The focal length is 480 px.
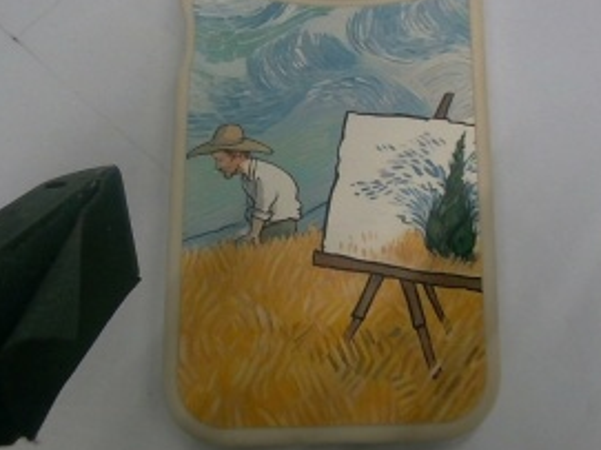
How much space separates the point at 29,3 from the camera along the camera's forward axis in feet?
0.515

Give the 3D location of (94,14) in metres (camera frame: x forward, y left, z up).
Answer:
(0.161, 0.066, 0.068)

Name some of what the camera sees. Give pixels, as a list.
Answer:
- case [331,222]

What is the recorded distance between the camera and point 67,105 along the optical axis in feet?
0.479

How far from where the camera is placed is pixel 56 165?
137 millimetres

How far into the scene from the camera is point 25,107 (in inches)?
5.61

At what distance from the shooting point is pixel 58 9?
159 millimetres

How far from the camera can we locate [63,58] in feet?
0.499

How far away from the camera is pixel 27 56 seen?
149 millimetres

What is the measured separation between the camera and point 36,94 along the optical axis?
0.145 meters
